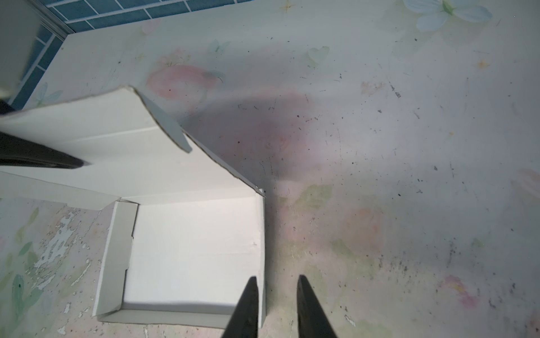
> Is the paper box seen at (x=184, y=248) positioned to the left or right of the gripper in this frame? Reply in plain English.
My answer: left.
> Forward gap along the gripper's axis between gripper tips and the paper box? Reply in plain English.
About 126 mm.
